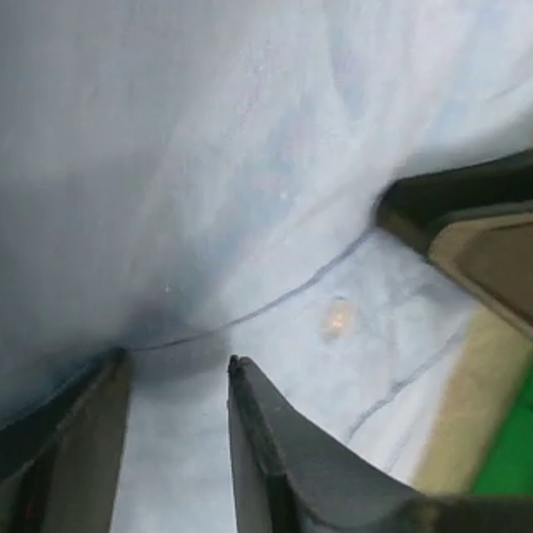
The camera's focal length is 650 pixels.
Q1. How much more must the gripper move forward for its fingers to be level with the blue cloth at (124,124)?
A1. approximately 0.9 inches

